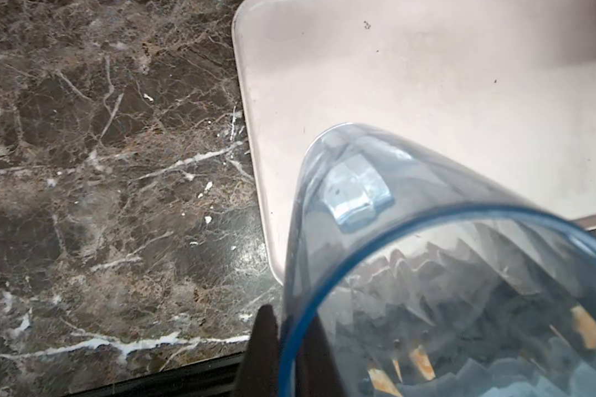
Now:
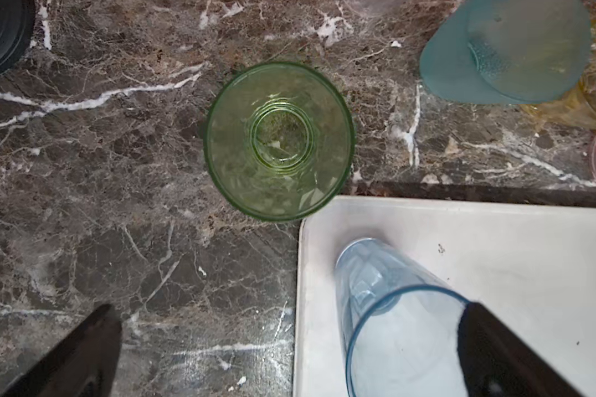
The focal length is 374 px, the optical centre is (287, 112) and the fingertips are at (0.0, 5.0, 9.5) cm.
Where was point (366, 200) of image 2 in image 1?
out of view
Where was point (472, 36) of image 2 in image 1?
out of view
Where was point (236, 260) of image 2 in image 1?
[178, 79]
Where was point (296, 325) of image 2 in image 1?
[248, 125]
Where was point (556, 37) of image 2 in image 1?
out of view
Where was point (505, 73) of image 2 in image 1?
out of view
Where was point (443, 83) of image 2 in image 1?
out of view
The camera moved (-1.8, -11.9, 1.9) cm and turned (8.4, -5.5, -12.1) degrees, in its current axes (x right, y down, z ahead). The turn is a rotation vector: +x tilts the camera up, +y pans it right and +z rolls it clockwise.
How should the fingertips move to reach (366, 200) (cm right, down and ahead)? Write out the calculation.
Same point in image 1: out of view, so can't triangulate
Depth by eye ≈ 32.6 cm
Right of the camera ≈ 7.0 cm
Down from the camera ≈ 7.2 cm
From the fingertips = (right, down, depth) - fingertips = (7.0, 7.2, 32.6) - (0.0, 5.0, 9.5) = (7.0, 2.2, 23.1) cm
Between the fingers? no
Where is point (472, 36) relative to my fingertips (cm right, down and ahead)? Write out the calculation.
Same point in image 1: out of view, so can't triangulate
Depth by eye ≈ 23.2 cm
Right of the camera ≈ 11.6 cm
Down from the camera ≈ -4.4 cm
From the fingertips = (right, down, depth) - fingertips = (11.6, -4.4, 23.2) - (0.0, 5.0, 9.5) = (11.6, -9.4, 13.7) cm
Between the fingers? no
